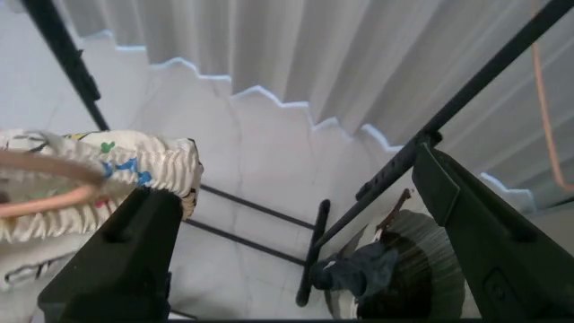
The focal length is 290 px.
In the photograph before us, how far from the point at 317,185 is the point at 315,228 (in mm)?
198

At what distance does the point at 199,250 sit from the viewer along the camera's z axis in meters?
1.003

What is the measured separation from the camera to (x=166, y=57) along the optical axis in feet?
4.498

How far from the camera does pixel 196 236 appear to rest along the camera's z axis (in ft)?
3.359

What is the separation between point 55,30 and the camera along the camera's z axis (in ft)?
1.772

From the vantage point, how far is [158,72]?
135.4 cm

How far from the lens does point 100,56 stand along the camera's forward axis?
133.6 centimetres

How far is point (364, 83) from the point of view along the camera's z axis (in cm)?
116.5

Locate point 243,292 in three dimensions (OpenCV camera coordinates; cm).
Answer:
(-13.9, 44.2, 97.1)

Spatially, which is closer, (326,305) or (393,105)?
(326,305)

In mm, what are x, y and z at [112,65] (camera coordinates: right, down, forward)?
(-795, -442, 1325)

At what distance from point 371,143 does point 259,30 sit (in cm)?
71.5

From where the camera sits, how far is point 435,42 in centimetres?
94.8

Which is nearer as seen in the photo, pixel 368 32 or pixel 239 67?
pixel 368 32

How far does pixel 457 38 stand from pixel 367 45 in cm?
28.4

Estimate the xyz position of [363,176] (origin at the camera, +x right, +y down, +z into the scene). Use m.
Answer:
(0.355, 0.070, 1.306)

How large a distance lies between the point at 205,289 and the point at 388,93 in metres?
0.993

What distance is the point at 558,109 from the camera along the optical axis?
38.64 inches

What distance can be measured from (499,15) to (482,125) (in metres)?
0.434

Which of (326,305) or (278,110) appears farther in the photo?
(278,110)

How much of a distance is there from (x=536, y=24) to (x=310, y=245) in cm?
92.4
